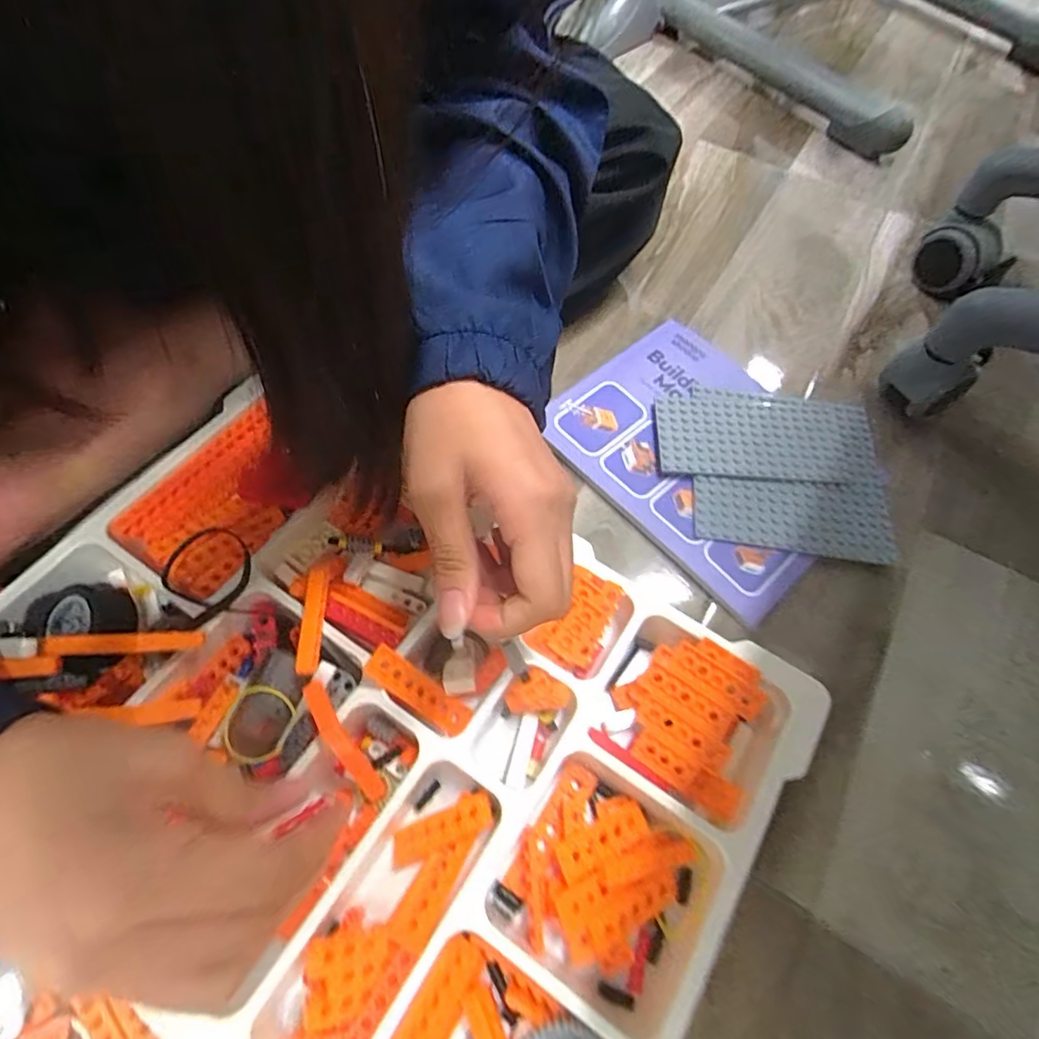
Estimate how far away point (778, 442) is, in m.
0.371
